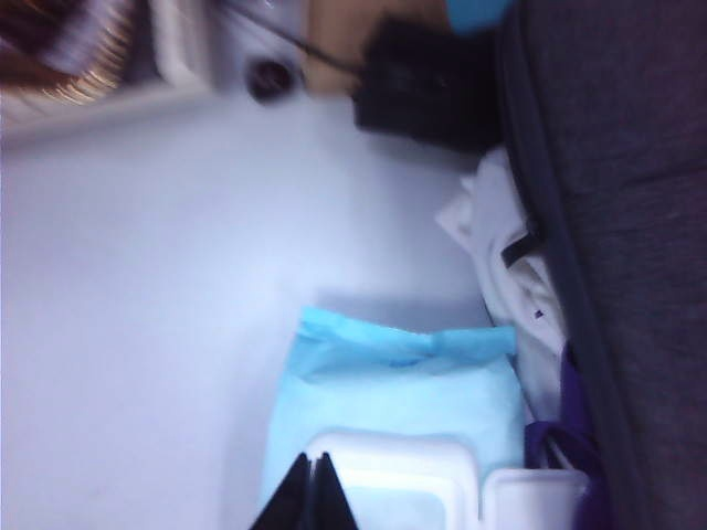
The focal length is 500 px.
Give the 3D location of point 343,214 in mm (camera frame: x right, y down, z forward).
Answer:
(-11, -31, 318)

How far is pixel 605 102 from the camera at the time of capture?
0.213 m

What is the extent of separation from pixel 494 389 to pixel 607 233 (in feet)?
0.289

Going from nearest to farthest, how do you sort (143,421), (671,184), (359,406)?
(671,184)
(359,406)
(143,421)

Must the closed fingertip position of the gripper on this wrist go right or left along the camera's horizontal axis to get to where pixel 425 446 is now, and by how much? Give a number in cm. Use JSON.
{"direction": "right", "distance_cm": 3.9}

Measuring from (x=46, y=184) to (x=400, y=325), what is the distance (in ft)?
0.816

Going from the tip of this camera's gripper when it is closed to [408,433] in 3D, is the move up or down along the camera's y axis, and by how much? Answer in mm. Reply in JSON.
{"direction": "down", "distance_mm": 42}

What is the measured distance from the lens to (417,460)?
0.735 feet

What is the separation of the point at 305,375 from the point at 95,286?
15.2cm

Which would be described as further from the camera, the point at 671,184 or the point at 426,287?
the point at 426,287

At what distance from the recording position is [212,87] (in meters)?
0.319

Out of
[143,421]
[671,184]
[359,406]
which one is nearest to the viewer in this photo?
[671,184]

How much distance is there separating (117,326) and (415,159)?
21.2cm

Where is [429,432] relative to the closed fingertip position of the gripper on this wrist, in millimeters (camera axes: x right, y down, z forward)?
(41, 41, 138)

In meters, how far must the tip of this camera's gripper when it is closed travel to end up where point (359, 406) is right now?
0.151

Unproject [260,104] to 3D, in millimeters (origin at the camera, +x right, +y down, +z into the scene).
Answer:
(-68, -108, 343)

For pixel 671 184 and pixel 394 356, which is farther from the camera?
pixel 394 356

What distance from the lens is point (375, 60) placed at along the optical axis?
293 mm

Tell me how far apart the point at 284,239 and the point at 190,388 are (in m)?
0.104

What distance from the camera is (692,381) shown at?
185 mm

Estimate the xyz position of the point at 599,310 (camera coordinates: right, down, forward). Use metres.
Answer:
(0.094, 0.019, 0.199)

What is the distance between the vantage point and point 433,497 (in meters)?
0.221

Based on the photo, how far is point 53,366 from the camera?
0.979 feet

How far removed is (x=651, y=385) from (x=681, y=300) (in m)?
0.035

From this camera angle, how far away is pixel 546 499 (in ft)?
0.745

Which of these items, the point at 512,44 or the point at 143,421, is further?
the point at 143,421

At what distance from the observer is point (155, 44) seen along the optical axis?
1.020ft
